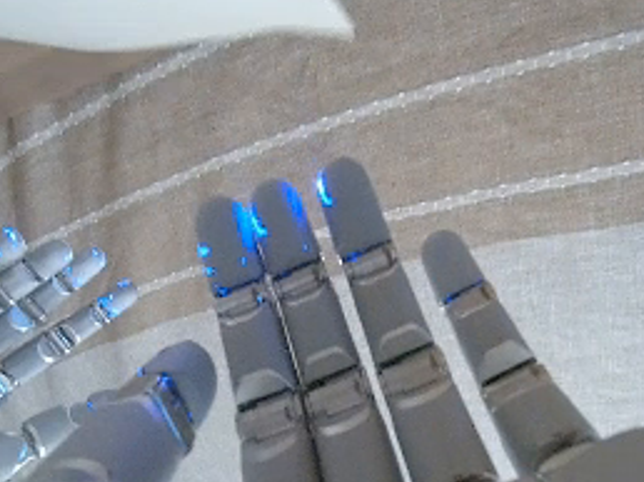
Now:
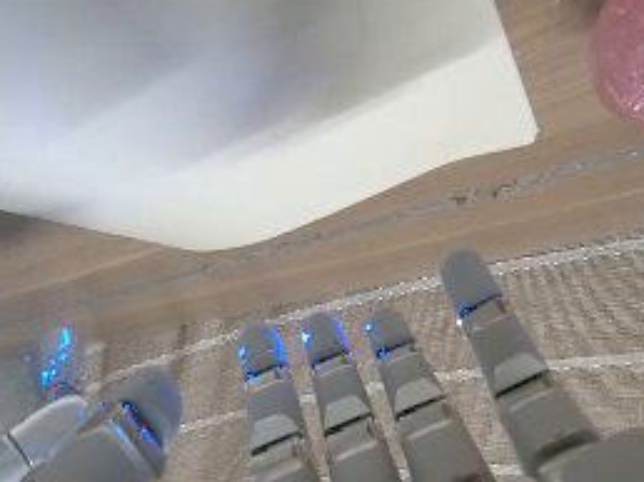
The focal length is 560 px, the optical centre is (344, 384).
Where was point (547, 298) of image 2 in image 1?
[405, 16]
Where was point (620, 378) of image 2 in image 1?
[482, 97]
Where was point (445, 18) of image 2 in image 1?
out of view
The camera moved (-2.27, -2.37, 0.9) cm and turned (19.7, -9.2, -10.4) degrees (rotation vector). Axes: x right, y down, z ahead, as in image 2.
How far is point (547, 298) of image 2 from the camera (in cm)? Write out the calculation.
Match in image 1: (405, 16)
Lens distortion: small, but non-square pixels can throw off triangulation
Estimated depth ≈ 61.8 cm
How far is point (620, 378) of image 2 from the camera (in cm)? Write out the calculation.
Match in image 1: (482, 97)
Lens distortion: small, but non-square pixels can throw off triangulation
Estimated depth ≈ 59.2 cm
